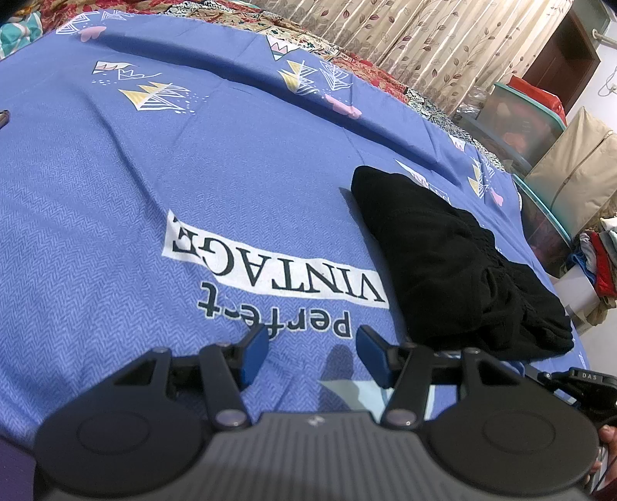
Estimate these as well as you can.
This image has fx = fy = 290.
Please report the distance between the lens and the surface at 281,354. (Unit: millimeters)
About 145 millimeters.

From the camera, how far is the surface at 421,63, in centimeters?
About 113.7 centimeters.

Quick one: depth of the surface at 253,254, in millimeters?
About 183 millimeters.

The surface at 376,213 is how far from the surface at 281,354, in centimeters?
About 17.1 centimeters.

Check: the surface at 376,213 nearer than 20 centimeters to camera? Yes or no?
No.

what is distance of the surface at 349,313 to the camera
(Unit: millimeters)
About 188 millimeters.

